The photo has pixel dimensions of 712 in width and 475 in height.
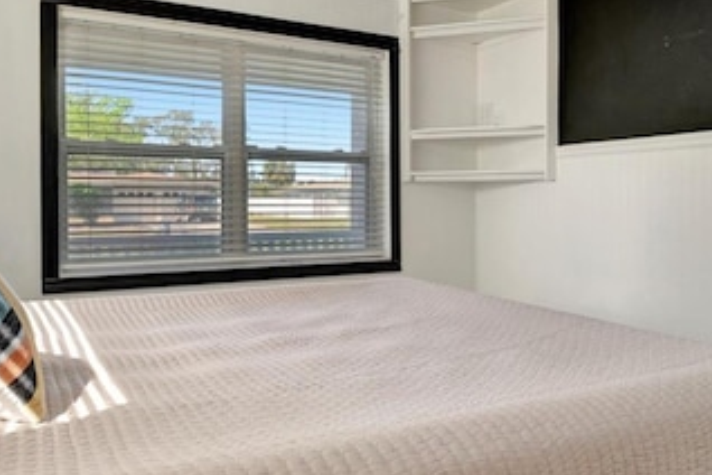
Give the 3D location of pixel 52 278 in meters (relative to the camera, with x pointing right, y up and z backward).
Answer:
(-1.42, -0.18, -2.65)

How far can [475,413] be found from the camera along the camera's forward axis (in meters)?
1.00

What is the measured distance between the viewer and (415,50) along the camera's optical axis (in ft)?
11.9

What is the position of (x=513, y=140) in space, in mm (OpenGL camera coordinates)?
(946, 616, -3658)

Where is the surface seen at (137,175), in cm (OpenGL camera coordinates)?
(-112, 32, -288)

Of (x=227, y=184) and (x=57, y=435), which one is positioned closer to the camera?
(x=57, y=435)

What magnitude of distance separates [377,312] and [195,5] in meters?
1.93

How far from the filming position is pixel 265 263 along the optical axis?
3.27 meters

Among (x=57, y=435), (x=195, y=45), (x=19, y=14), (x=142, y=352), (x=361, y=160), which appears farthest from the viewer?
(x=361, y=160)

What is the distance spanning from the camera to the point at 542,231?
3.52 m

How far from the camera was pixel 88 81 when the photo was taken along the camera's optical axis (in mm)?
2713

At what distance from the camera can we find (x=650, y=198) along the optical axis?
2.97 metres

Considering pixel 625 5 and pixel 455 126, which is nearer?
pixel 625 5

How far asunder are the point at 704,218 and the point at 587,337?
1506 millimetres

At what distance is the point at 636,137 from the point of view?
9.97 ft

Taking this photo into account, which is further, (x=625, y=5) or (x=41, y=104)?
(x=625, y=5)

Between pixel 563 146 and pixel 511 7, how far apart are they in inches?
37.5

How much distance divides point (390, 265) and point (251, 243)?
0.89m

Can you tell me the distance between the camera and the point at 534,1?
3.50 m

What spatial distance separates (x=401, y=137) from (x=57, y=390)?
9.05ft

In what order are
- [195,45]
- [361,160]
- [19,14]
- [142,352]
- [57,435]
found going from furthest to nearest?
[361,160], [195,45], [19,14], [142,352], [57,435]

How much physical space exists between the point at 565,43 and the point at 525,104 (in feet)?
1.32

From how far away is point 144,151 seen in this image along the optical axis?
9.40 feet
